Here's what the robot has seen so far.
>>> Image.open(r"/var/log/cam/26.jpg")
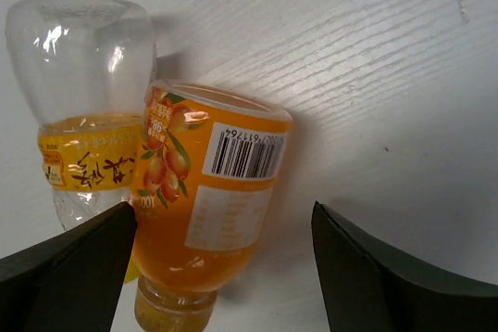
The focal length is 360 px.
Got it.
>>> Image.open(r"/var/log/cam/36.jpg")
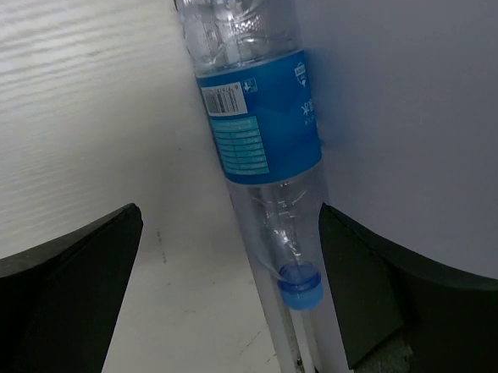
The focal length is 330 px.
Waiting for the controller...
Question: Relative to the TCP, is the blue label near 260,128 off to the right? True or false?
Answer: true

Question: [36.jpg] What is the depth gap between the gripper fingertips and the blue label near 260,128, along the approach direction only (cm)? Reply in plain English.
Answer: 5.1 centimetres forward.

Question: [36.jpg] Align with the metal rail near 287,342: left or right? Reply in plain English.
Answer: I'm going with right.

